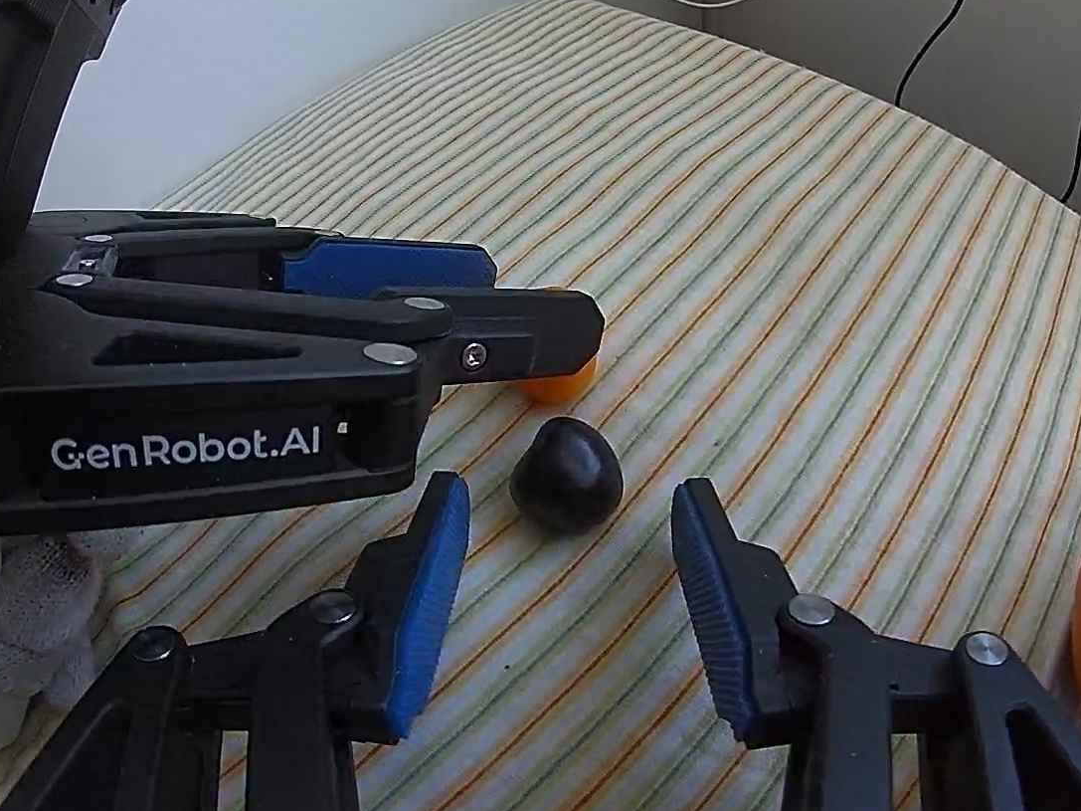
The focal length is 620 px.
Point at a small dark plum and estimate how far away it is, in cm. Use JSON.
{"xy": [566, 473], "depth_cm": 13.0}
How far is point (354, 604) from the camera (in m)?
0.079
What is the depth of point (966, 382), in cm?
14.3
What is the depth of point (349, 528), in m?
0.139
